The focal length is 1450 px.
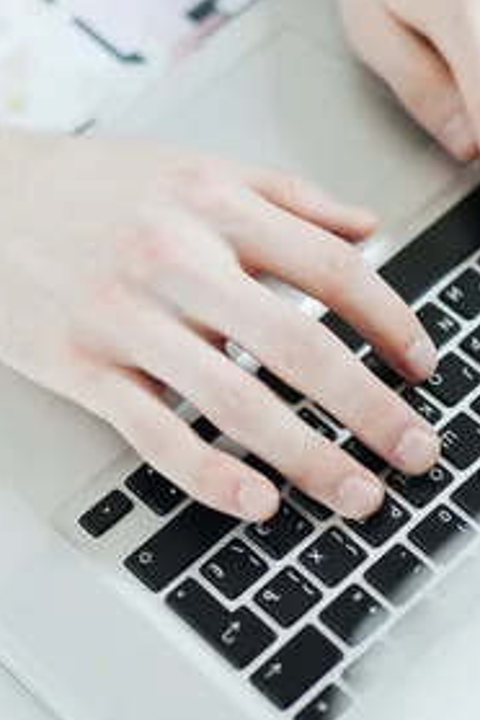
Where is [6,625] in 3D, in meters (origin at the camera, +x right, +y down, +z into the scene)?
(-0.09, 0.10, 0.55)

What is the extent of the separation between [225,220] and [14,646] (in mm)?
189

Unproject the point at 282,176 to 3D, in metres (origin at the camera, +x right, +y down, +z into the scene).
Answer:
(0.02, -0.08, 0.61)

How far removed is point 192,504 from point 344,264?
0.11 meters

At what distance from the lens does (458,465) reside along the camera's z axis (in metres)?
0.56

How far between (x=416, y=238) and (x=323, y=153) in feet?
0.22

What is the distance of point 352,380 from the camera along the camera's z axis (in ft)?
1.84

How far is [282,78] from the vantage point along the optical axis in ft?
2.24

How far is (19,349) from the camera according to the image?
1.96 ft

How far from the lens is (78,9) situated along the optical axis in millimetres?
737

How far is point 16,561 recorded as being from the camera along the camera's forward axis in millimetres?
560

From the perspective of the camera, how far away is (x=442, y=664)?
0.53m

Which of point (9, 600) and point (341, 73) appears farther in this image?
point (341, 73)

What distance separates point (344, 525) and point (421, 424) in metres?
0.05

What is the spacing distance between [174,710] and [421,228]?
237 mm

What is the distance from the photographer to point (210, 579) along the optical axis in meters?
0.54

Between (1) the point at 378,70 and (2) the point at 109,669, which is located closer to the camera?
(2) the point at 109,669

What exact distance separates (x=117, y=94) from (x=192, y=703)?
317 mm

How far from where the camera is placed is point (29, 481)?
58 cm

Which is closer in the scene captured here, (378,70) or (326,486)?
(326,486)

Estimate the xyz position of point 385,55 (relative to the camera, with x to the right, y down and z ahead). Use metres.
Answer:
(0.07, -0.14, 0.67)
